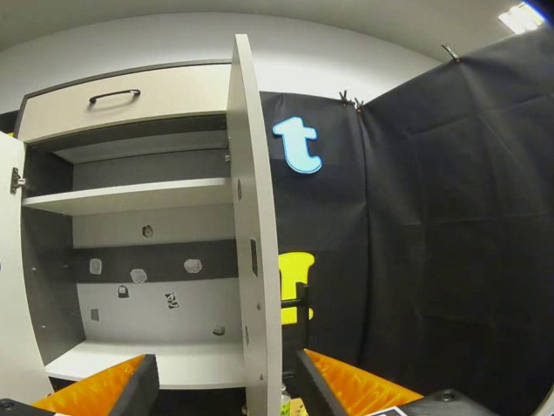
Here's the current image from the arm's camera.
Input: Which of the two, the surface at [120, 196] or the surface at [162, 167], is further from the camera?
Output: the surface at [162, 167]
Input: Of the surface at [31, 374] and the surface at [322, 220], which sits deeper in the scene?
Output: the surface at [322, 220]
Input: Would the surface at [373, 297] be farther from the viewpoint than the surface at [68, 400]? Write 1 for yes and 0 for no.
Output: 1
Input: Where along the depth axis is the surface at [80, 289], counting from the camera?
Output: 621 mm
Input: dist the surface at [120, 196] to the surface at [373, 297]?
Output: 1045 mm
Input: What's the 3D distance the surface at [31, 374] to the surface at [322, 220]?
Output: 1069 mm
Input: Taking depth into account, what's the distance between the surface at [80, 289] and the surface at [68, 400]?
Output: 751 mm
